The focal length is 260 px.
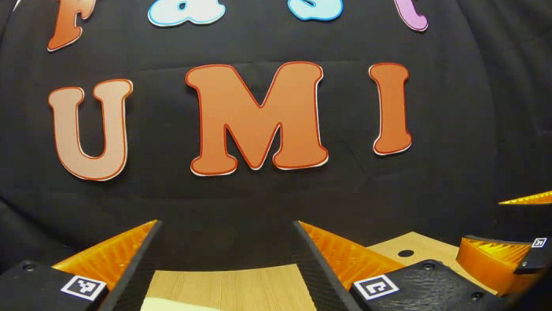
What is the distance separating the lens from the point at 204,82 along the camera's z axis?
62.1 cm

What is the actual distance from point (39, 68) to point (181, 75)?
1.798ft

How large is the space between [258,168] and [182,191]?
22.4cm

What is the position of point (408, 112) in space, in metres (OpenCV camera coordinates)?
(0.447, -0.139, 0.746)

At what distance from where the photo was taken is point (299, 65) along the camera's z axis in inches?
26.13

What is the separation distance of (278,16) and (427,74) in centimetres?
57.4

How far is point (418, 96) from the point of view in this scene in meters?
0.75

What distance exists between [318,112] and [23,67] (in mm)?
1046

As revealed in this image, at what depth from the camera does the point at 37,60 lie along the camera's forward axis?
1.677 ft

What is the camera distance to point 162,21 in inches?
23.04

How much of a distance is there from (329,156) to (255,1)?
1.862ft

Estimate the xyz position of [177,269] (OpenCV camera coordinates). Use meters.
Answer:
(-0.299, 0.447, 0.718)

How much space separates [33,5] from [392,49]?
4.619 ft

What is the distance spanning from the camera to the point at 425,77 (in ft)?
2.45

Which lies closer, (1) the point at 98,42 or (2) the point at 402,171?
(1) the point at 98,42

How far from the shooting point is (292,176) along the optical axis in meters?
0.71

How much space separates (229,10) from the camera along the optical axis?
0.61 m

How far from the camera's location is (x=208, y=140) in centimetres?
65.2

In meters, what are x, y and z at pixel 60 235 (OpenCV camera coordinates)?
(-0.731, 0.380, 0.618)
